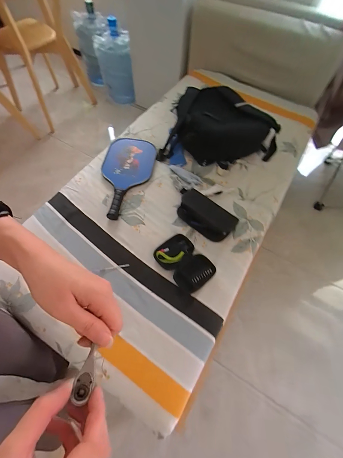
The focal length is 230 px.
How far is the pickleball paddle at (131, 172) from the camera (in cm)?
87.6
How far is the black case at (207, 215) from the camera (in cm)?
78.0
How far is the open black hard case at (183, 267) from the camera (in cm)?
71.2
